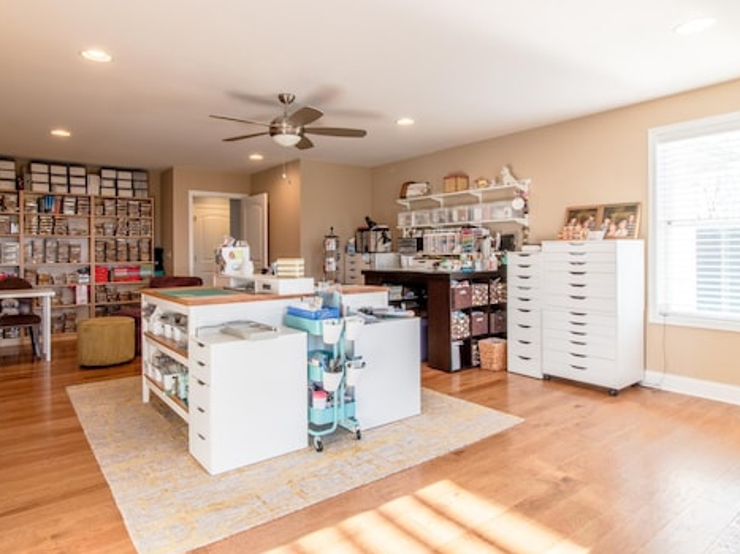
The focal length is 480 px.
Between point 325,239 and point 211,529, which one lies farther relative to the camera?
point 325,239

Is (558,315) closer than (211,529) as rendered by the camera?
No

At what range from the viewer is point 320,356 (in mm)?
2987

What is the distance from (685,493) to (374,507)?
1.53 metres

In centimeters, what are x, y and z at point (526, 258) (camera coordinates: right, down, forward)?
(150, -18, 465)

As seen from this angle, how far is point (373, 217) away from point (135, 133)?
335 centimetres

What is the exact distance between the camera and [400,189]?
21.9 ft

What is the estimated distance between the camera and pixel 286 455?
9.14 ft

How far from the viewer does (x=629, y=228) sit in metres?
4.24

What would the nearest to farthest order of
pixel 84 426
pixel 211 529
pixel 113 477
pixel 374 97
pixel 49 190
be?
pixel 211 529 → pixel 113 477 → pixel 84 426 → pixel 374 97 → pixel 49 190

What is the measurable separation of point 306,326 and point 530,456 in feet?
4.99

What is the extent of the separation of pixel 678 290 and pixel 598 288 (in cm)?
69

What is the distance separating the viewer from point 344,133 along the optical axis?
3.78 m

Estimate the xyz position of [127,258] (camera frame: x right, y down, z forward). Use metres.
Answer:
(-3.66, -0.27, 7.18)

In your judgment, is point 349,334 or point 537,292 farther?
point 537,292

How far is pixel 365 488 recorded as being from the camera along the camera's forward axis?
7.99 ft

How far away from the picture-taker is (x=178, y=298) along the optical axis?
305 centimetres

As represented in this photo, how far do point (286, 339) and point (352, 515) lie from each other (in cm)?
101

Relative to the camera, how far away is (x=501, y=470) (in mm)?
2628

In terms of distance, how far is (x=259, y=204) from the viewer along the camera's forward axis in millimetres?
7447

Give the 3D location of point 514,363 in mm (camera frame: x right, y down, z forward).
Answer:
(1410, 847, 4758)

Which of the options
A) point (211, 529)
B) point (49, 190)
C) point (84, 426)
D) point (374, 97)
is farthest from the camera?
point (49, 190)

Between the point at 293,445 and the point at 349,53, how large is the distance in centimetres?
249
